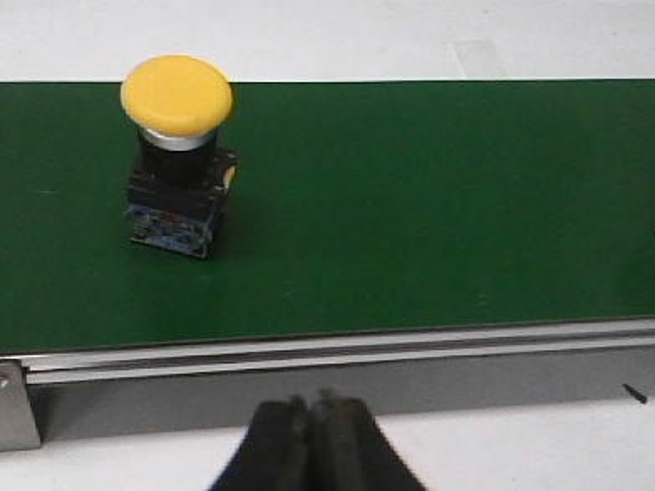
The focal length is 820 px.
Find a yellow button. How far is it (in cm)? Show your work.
Position in the image: (176, 94)
Endpoints: (121, 96), (232, 96)
Size in pixels = 232 - 121 = 111 px
Physical size: about 3.8 cm
Distance = focal length * physical size / size in pixels = 820 * 3.8 / 111 = 28.1 cm
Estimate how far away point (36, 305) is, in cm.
31.1
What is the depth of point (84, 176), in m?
0.355
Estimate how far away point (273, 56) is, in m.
0.527
